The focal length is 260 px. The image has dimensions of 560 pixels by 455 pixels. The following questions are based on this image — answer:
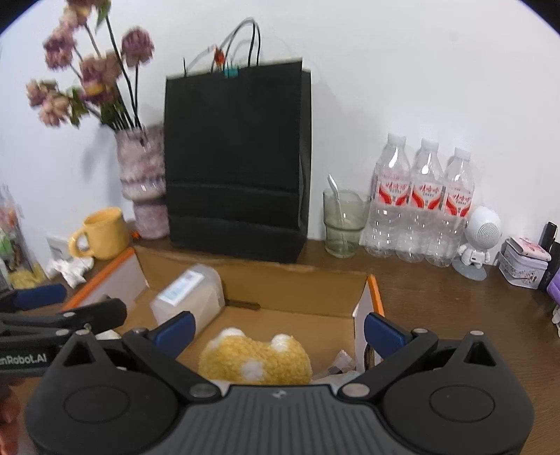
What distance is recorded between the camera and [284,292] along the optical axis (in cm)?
31.9

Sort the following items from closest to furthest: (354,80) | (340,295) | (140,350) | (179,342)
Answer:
(140,350) < (179,342) < (340,295) < (354,80)

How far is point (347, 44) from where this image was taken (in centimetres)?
33.6

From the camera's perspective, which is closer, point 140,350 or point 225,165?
point 140,350

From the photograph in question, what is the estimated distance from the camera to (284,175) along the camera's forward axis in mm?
370

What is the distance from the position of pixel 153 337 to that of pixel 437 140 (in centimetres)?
49.6

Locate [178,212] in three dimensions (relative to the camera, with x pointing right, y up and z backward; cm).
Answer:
(-19.0, 7.3, -45.4)

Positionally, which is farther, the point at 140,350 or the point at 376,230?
the point at 376,230

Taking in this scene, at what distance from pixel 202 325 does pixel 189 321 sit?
7.09 inches

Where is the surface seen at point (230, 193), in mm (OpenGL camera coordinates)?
(-82, 96, -412)

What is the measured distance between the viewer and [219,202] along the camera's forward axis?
42.5 centimetres

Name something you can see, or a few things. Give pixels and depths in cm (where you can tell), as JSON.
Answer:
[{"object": "crumpled paper wad", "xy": [70, 268], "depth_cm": 37.5}, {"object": "black paper bag", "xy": [238, 161], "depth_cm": 38.3}, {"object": "white figurine", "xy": [480, 242], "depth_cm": 37.3}, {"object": "glass", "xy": [341, 224]}, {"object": "open cardboard box", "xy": [298, 277], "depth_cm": 30.4}, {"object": "tin", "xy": [525, 263]}]

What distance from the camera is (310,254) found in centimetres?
47.5

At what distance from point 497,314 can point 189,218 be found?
0.568 meters

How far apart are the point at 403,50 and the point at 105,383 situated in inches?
20.87

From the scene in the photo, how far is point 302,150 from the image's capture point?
0.357 m

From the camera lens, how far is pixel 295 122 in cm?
32.6

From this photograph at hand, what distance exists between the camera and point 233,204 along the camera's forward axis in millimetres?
419
